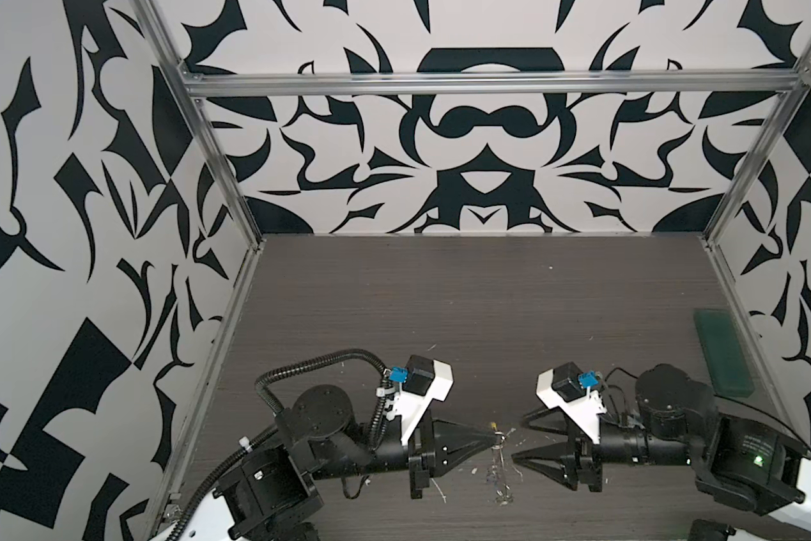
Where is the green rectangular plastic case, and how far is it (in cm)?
(729, 369), 97.6 cm
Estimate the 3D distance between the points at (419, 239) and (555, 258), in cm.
35.7
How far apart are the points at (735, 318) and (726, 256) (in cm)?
21.4
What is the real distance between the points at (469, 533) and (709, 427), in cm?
48.3
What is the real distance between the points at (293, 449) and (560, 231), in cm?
96.2
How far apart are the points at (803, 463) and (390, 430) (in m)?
0.415
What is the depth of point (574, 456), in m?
0.526
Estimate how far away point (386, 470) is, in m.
0.525
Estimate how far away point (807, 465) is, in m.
0.469
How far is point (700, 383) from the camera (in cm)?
47.1
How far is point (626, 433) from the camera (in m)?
0.533
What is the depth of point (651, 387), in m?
0.484
